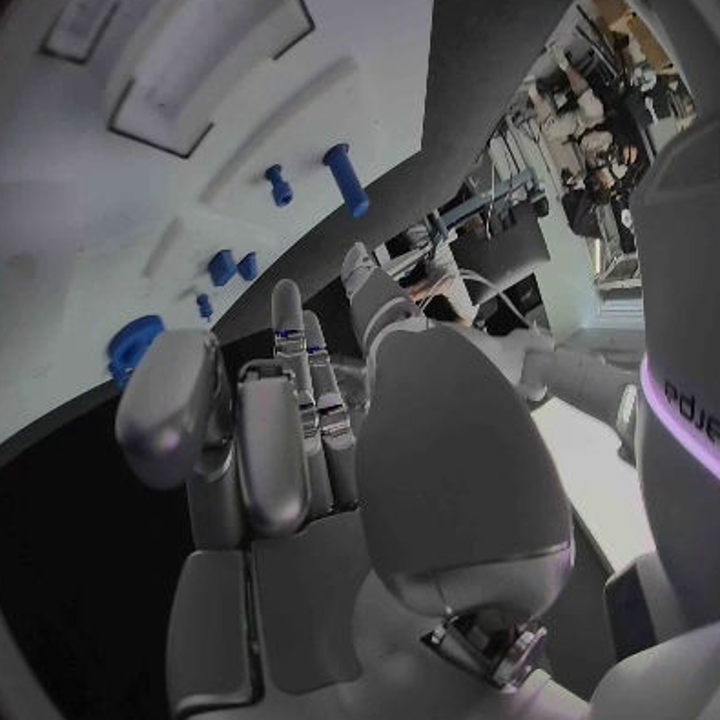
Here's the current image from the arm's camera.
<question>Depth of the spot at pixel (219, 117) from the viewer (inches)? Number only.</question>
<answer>3.3</answer>
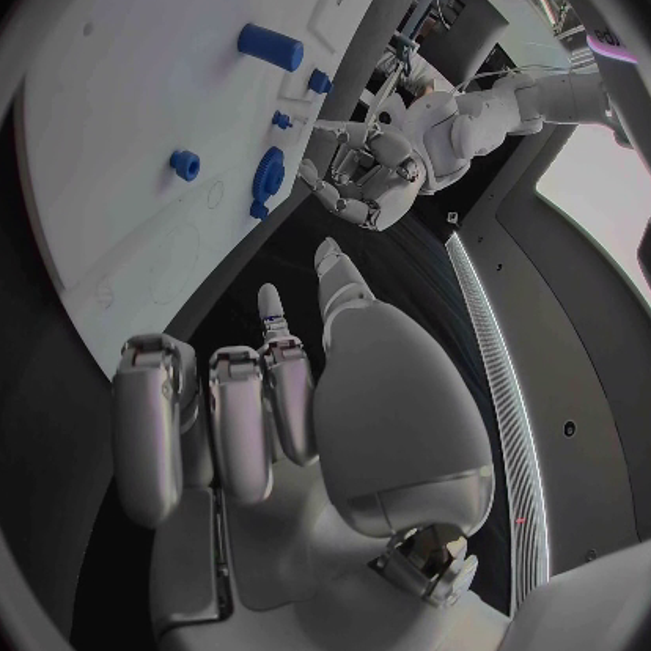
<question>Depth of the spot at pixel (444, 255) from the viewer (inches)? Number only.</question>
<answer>99.2</answer>
